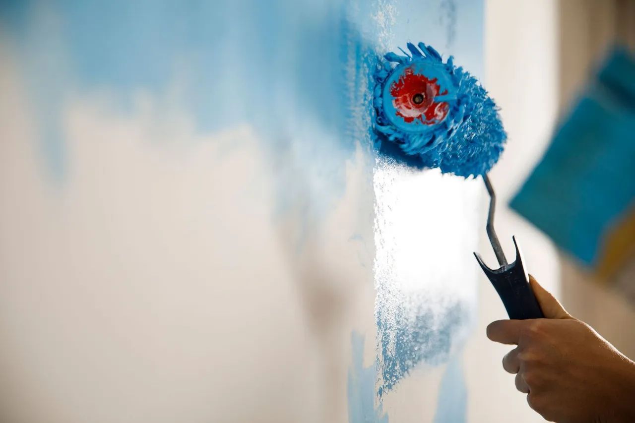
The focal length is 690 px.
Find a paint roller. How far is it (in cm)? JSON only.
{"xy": [447, 142], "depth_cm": 59.6}
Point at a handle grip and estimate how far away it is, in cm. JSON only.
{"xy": [514, 288], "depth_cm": 57.3}
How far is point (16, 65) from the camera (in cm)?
40.8
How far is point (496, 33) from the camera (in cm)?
79.9
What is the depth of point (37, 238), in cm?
41.6
